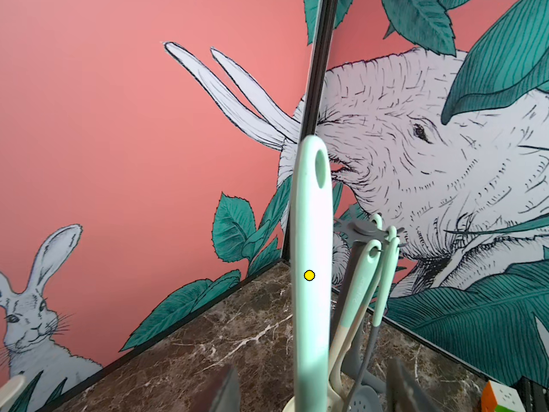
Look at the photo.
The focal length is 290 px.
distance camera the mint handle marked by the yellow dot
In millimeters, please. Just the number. 63
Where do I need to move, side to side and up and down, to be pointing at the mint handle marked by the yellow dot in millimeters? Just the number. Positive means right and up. (+0, +48)
